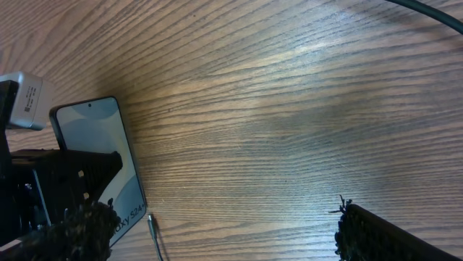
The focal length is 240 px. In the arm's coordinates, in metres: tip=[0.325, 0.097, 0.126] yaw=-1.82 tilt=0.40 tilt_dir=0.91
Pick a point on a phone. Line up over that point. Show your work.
Phone: at (87, 124)
Spot straight below the gripper: (283, 130)
Offset right in the image ≈ -0.181 m
Offset up in the image ≈ 0.000 m
Image right, in the arm's axes = (cos(yaw), sin(yaw)) = (cos(-1.82), sin(-1.82)) = (-0.247, -0.969)
Image up, in the arm's axes = (-sin(yaw), cos(yaw)) = (0.969, -0.247)
Move = offset right * image right + offset up * image up = -0.181 * (-0.247, -0.969) + 0.000 * (0.969, -0.247) = (0.045, 0.175) m
Goal = tip + move = (0.325, 0.097) + (0.045, 0.175) = (0.370, 0.272) m
Distance to move = sqrt(0.045^2 + 0.175^2) = 0.181 m
Lined up to begin with (within 0.02 m)? 0.181 >= 0.02, so no
